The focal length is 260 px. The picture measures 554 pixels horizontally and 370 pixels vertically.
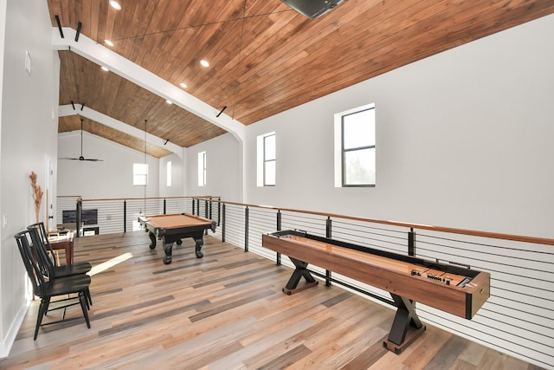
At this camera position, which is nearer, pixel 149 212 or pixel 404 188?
pixel 404 188

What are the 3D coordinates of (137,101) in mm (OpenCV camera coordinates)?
(-3970, -2360, 7281)

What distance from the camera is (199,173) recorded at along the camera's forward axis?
10.2m

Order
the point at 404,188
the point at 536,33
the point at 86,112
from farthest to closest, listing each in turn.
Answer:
the point at 86,112, the point at 404,188, the point at 536,33

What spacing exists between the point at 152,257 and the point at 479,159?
5.13 metres

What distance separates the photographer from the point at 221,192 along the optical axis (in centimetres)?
843

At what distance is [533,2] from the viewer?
238cm

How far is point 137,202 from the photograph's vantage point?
13.1 metres

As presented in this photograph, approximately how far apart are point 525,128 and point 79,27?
6.79m

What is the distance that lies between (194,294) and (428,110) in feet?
12.4

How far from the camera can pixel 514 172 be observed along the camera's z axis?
105 inches

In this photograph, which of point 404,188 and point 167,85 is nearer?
point 404,188

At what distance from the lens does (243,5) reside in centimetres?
334

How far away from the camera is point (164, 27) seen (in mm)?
4094

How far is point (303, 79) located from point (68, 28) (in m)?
4.45

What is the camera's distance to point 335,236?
15.7 ft

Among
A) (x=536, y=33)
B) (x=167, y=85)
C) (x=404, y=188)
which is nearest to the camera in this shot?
(x=536, y=33)

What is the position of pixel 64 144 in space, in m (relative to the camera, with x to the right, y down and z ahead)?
(-9.39, -1.80, 11.33)

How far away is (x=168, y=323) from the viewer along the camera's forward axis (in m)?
2.53

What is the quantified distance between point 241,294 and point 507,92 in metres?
3.72

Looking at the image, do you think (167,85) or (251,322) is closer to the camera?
(251,322)

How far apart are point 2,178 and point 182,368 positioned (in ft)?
6.95

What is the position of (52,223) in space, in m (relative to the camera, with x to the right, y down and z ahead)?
(-4.56, 0.79, 5.20)
